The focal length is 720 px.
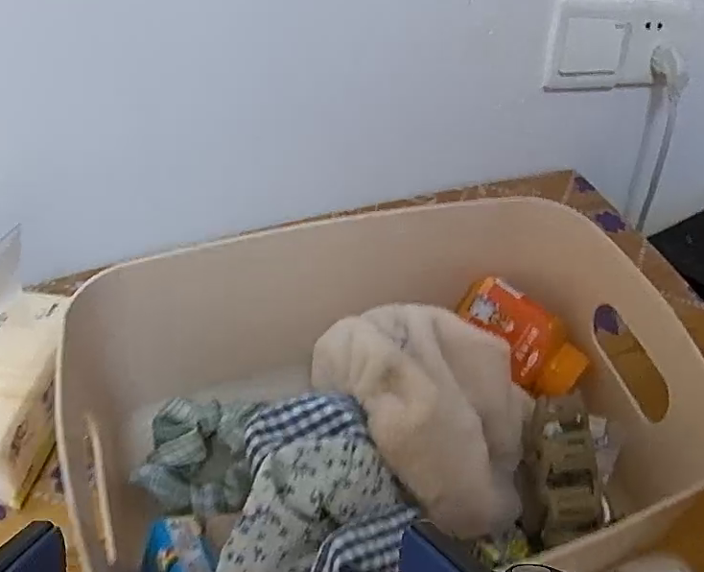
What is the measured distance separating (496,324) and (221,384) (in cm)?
16.7

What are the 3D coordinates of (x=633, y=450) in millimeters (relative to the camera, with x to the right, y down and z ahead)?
(164, 89, 380)

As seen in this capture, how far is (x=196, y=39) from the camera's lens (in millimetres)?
450

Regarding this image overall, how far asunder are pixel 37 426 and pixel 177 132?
0.750 ft

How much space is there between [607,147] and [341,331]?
17.78 inches

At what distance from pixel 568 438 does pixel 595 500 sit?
3.4cm

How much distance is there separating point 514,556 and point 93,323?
0.248 meters

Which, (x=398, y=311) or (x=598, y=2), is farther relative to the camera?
(x=598, y=2)

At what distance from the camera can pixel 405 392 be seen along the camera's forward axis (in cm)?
32.6

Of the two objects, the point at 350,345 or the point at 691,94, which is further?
the point at 691,94

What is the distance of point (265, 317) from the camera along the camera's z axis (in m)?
0.403

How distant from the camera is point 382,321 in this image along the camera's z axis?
14.66 inches

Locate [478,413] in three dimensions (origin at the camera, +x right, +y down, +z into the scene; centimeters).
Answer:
(6.3, 6.1, 34.6)

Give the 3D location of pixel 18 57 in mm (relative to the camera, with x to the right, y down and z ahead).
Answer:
(-204, -151, 402)

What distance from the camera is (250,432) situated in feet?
1.066

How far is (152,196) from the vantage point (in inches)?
20.13

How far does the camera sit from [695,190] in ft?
2.612

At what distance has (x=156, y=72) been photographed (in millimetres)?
453

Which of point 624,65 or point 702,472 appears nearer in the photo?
point 702,472

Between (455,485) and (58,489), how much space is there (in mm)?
234

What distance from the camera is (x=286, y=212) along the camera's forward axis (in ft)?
1.884
